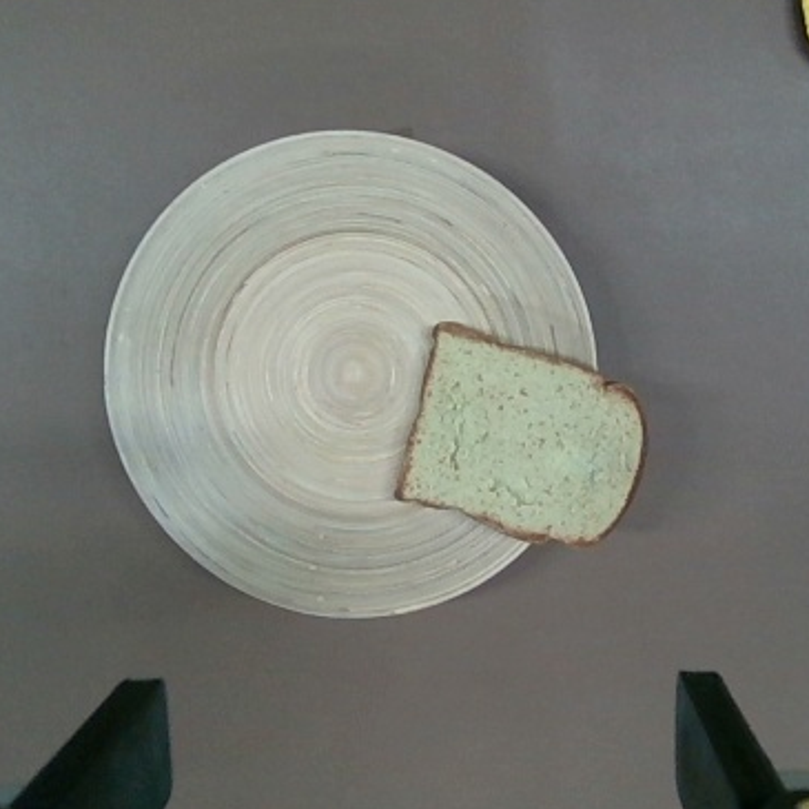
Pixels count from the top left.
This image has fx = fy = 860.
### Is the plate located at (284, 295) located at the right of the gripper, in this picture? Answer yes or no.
no

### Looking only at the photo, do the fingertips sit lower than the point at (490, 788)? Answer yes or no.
no

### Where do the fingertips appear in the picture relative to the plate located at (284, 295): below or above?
below

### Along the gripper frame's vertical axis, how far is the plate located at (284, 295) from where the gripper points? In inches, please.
2.9 up

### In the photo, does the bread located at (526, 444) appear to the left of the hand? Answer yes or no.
no

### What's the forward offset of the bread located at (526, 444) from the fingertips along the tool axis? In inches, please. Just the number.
13.9

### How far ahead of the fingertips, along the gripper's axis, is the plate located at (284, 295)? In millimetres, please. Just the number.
395

